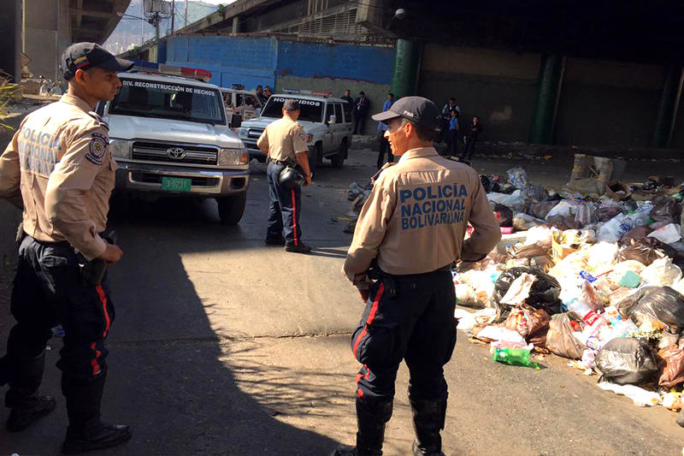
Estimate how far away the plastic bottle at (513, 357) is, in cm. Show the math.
Edges: (492, 358), (539, 364)
True size ~ 39.2 cm
Size in pixels = sqrt((539 - 492)**2 + (364 - 358)**2) = 47 px
Focal length ~ 650 px
Distance from the camera = focal length * true size / size in pixels = 650 * 39.2 / 47 = 542.1 cm
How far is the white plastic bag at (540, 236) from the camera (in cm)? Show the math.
Edges: (525, 234), (552, 234)
True size ~ 32.9 cm
Size in pixels = 552 - 525 = 27 px
Distance from the camera = focal length * true size / size in pixels = 650 * 32.9 / 27 = 792.0 cm
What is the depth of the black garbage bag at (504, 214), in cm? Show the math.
Edges: (503, 205), (503, 226)
True size ~ 30.9 cm
Size in pixels = 226 - 205 = 21 px
Distance from the camera = focal length * true size / size in pixels = 650 * 30.9 / 21 = 956.4 cm
